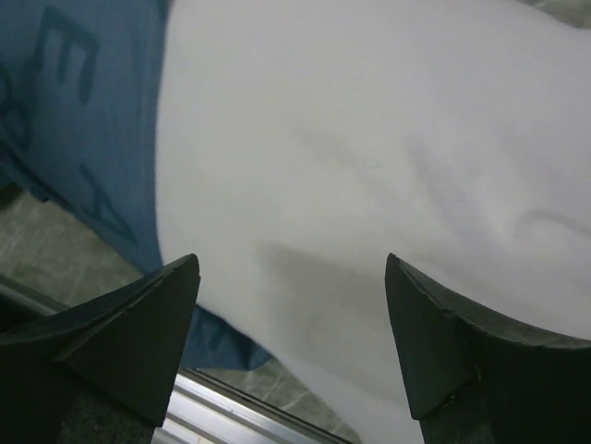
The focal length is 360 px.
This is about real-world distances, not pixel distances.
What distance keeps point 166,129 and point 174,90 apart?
2.4 centimetres

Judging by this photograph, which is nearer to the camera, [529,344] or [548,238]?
[529,344]

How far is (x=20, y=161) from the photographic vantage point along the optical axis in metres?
0.28

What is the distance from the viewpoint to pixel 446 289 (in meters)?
0.11

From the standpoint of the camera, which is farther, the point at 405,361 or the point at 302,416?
the point at 302,416

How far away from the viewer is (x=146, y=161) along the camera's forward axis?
0.740ft

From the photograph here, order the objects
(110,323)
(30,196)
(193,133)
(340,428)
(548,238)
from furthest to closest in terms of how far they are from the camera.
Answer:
(30,196)
(340,428)
(193,133)
(548,238)
(110,323)

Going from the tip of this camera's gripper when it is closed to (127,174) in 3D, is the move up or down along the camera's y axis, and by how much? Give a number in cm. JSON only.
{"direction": "up", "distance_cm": 4.8}

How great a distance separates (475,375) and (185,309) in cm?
10.0

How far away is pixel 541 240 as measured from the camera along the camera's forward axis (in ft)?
0.62

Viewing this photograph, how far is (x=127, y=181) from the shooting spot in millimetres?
231

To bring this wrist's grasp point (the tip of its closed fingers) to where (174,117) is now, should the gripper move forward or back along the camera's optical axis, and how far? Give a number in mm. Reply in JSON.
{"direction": "forward", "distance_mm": 71}

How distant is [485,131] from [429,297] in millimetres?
131

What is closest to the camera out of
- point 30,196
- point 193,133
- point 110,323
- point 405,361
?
point 110,323

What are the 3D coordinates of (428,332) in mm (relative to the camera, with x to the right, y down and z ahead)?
(34, 30, 98)

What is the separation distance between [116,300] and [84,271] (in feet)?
1.29

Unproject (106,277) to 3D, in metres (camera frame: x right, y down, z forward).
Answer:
(-0.229, 0.066, 0.419)

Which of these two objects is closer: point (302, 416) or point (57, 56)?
point (57, 56)

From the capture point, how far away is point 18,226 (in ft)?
1.50

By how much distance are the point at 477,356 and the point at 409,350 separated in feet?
0.16

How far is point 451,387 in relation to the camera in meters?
0.08

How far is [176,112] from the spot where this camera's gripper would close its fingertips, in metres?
0.13

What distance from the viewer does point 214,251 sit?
0.769 ft

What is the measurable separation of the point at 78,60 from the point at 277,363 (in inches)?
11.88

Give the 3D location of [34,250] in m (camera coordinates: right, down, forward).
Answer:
(-0.335, 0.037, 0.448)

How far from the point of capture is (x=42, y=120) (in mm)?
240

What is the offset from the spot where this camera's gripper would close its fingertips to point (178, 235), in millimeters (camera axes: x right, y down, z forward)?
(-76, -8, 88)
